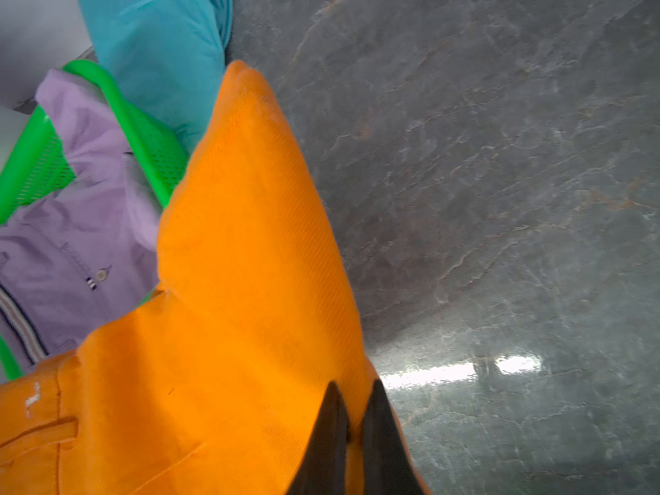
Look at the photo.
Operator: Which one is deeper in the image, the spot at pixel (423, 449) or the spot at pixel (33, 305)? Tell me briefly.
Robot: I'd go with the spot at pixel (33, 305).
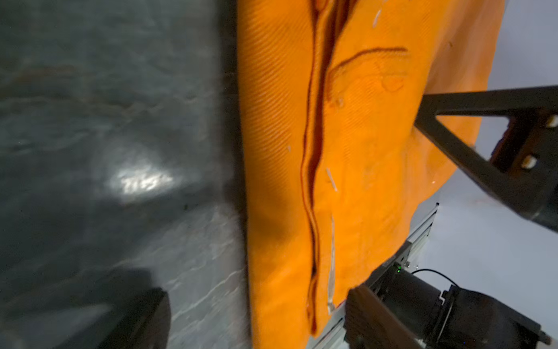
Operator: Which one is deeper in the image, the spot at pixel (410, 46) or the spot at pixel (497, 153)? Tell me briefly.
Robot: I'd go with the spot at pixel (497, 153).
